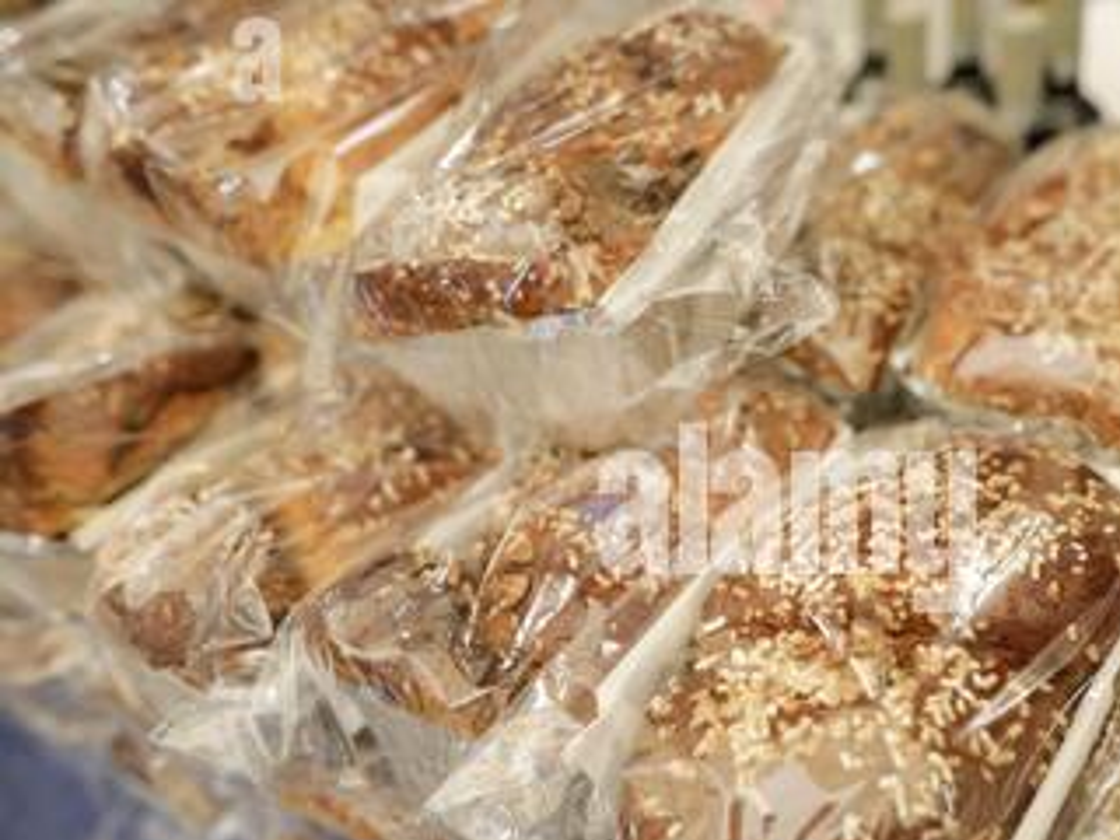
Can you see whether the bread loaf with seeds seen at [544, 572] or the point at [110, 281] is farther from the camera? -> The point at [110, 281], it's more distant.
The point at [110, 281] from the bread loaf with seeds seen at [544, 572], distance (cm)? -> Straight line: 28.4 cm.
How much is the distance from the point at [750, 71] to the point at [264, 390] (cm)? -> Approximately 23.3 cm.
Estimate the camera's range to the point at [750, 71]. (in cm) -> I'd estimate 59.9 cm.
Between the point at [264, 390] and the point at [271, 673], which is at greater depth? -> The point at [264, 390] is the farther one.
